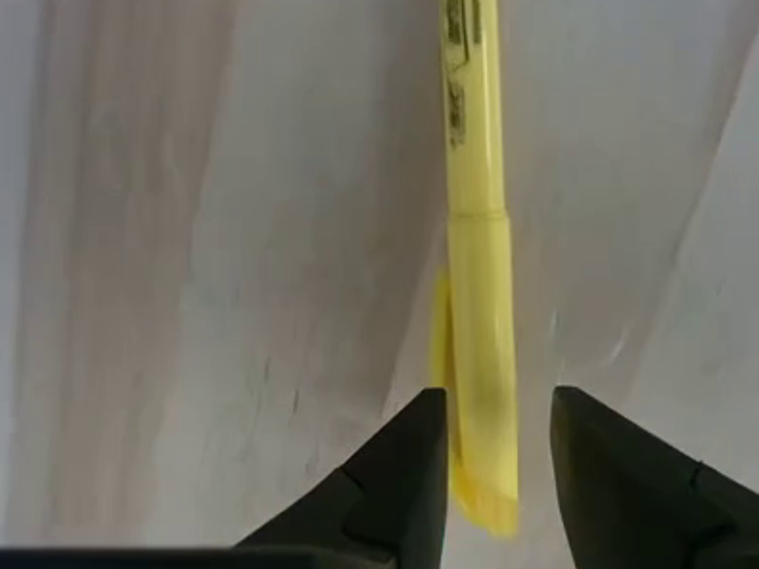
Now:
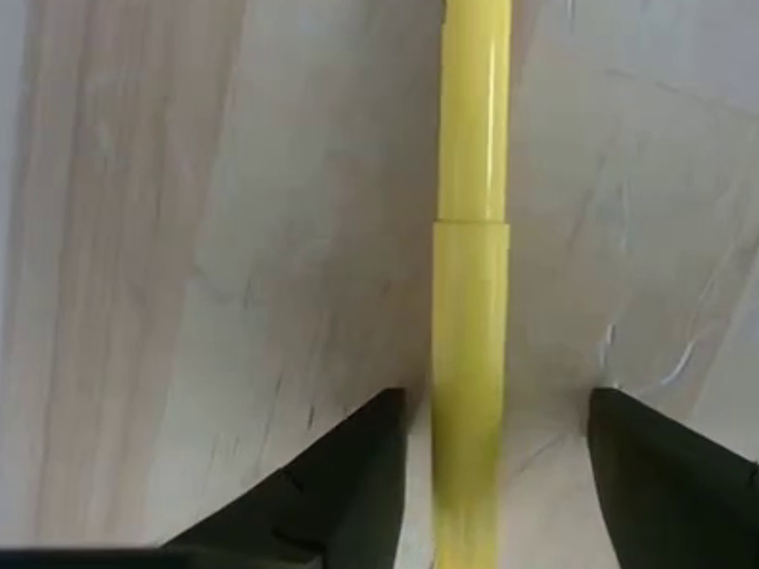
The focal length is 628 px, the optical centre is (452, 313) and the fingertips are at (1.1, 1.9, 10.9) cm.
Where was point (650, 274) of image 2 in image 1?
[593, 268]
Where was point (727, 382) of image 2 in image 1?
[655, 365]
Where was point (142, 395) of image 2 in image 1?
[145, 391]
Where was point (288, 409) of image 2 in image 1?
[274, 401]
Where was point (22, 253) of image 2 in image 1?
[32, 250]
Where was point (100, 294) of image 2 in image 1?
[105, 294]
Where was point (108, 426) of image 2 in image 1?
[115, 423]
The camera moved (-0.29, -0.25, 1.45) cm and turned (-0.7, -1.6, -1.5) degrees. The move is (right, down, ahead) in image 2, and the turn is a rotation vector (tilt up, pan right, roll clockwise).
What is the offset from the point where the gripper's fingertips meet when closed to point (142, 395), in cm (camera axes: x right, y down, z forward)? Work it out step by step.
Same point in image 1: (145, 391)
Lens distortion: small
With the camera's turn undone = (145, 391) rotated by (0.7, 1.6, 1.5) degrees = (165, 375)
Shift in x = 165 - 142 = 23 px
Pixels from centre = 165 - 452 = -287 px
Depth = (focal length × move right - pixels from centre × move ahead) / shift = (628 × (-0.29) - (-287) × 1.45) / 23 = (-182.12 - (-416.15)) / 23 = 234.03 / 23 = 10.2 cm
Right of the camera = (x - centre x) × depth / focal length = (142 - 452) × 10.2 / 628 = -5.0 cm
Down from the camera = (y - centre y) × depth / focal length = (395 - 313) × 10.2 / 628 = 1.3 cm
From the fingertips = (right, down, depth) - fingertips = (-5.0, 1.3, 10.2) - (1.1, 1.9, 10.9) = (-6.1, -0.6, -0.7) cm
Between the fingers? no
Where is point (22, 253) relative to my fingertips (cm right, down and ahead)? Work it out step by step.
Same point in image 1: (32, 250)
Lens distortion: small
With the camera's turn undone = (32, 250) rotated by (0.7, 1.6, 1.5) degrees = (58, 233)
Shift in x = 58 - 22 = 36 px
Pixels from centre = 58 - 452 = -394 px
Depth = (focal length × move right - pixels from centre × move ahead) / shift = (628 × (-0.29) - (-394) × 1.45) / 36 = (-182.12 - (-571.3)) / 36 = 389.18 / 36 = 10.8 cm
Right of the camera = (x - centre x) × depth / focal length = (22 - 452) × 10.8 / 628 = -7.4 cm
Down from the camera = (y - centre y) × depth / focal length = (253 - 313) × 10.8 / 628 = -1.0 cm
From the fingertips = (right, down, depth) - fingertips = (-7.4, -1.0, 10.8) - (1.1, 1.9, 10.9) = (-8.5, -2.9, -0.1) cm
Between the fingers? no
